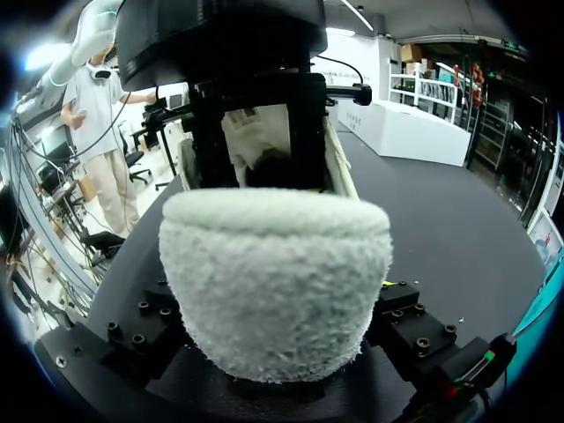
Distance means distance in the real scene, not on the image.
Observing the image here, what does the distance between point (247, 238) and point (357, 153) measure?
1.171ft

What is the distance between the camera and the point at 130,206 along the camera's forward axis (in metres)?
1.06

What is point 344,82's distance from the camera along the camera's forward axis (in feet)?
10.52

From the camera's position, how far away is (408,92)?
9.272ft

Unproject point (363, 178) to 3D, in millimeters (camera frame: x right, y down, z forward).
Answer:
(121, -45, 263)

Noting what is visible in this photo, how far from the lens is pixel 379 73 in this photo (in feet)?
10.61

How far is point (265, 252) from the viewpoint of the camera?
1.72 inches

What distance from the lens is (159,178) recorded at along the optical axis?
2.10 meters

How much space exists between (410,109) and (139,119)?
5.15 m

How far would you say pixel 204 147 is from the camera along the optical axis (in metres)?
0.10

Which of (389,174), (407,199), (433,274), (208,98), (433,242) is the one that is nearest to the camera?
(208,98)

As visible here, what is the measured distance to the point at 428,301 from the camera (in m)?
0.10

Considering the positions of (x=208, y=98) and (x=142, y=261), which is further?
(x=142, y=261)

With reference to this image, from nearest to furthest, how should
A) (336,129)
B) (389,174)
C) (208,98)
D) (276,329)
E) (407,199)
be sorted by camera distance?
1. (276,329)
2. (208,98)
3. (407,199)
4. (389,174)
5. (336,129)

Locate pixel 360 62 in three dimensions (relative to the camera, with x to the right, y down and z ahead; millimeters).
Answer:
(1829, -3463, 3135)

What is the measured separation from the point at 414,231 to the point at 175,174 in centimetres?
206.2

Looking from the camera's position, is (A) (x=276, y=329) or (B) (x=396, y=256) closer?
(A) (x=276, y=329)

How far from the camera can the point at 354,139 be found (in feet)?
1.39

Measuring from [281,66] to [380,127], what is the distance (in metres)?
0.32

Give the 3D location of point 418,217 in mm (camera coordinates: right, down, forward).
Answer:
(163, 11, 184)

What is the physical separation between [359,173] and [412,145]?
174 mm

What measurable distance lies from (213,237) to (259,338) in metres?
0.03

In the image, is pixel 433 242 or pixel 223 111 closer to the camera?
pixel 223 111
